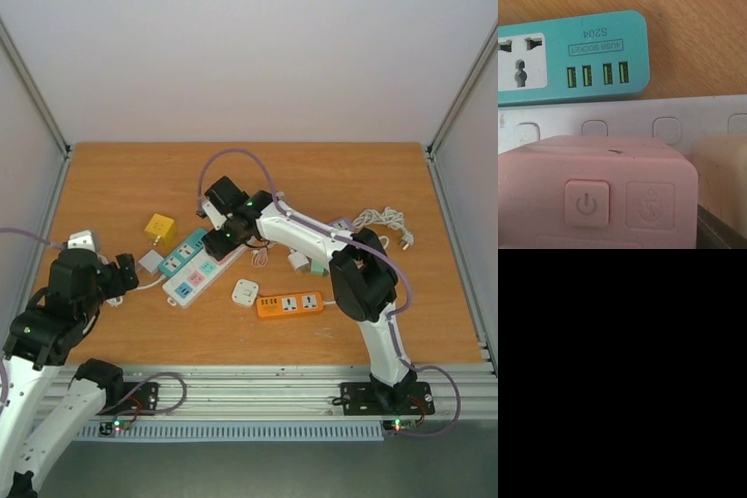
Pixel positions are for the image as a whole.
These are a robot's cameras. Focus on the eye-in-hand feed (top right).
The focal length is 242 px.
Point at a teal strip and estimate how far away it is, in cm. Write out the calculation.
Position in the image: (527, 57)
Endpoints: (523, 24), (531, 103)
Apparent span = √((531 - 523)² + (103 - 24)²) = 79 px
Real span ≈ 4.9 cm
Depth = focal length · real span / apparent span = 242 · 4.9 / 79 = 15.0 cm
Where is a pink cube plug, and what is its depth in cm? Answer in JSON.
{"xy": [594, 204], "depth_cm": 6.5}
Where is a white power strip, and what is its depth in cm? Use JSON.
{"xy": [631, 128], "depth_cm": 14.1}
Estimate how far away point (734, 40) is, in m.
0.161
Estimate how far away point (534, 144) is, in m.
0.088
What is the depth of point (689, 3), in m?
0.164
